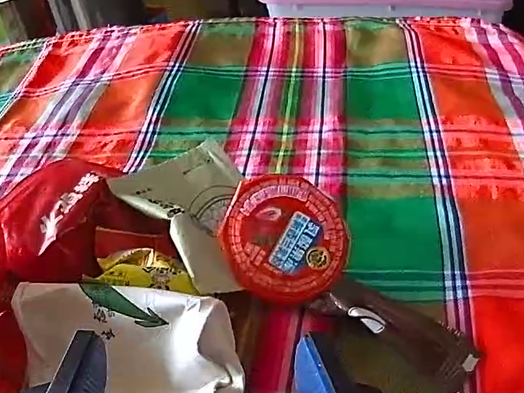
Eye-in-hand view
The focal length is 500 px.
Pick the nearer of the round red lid at x=282, y=235 and the white paper bag at x=175, y=376.
Answer: The white paper bag is closer.
Confirm or deny: the round red lid at x=282, y=235 is wider than 3 cm. Return a boolean.
Answer: True
